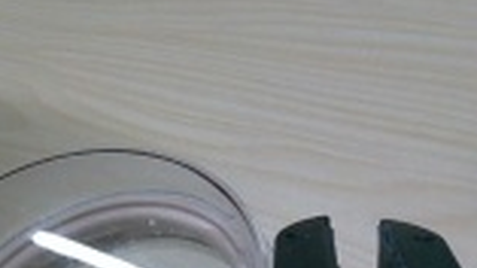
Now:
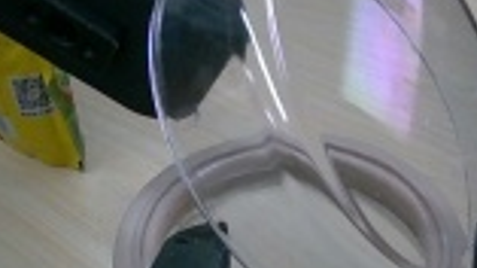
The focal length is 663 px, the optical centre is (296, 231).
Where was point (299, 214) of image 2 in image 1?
moved
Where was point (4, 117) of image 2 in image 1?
out of view
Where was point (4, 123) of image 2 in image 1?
out of view
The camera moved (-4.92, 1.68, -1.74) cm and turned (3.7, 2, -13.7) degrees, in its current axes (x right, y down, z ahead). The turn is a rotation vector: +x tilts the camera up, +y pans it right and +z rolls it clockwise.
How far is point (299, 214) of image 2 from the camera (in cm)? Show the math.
In image 1: it moved, so can't triangulate
Estimated depth ≈ 11.7 cm
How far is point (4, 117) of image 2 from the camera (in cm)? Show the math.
In image 1: out of view, so can't triangulate
Estimated depth ≈ 29.5 cm
